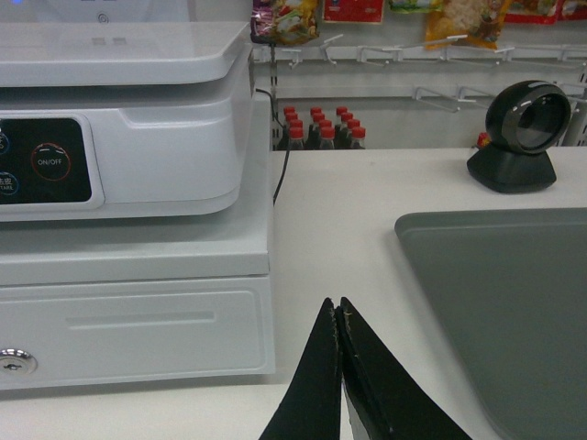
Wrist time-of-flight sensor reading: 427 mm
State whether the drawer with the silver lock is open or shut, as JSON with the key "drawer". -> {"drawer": "shut"}
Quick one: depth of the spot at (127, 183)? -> About 17.4 cm
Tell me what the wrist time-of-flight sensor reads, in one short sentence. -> The wrist time-of-flight sensor reads 427 mm.
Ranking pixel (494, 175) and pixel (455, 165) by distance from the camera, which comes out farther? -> Pixel (455, 165)
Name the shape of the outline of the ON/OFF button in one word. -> Circle
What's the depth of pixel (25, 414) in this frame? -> About 22.5 cm
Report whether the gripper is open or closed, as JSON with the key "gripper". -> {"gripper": "closed"}
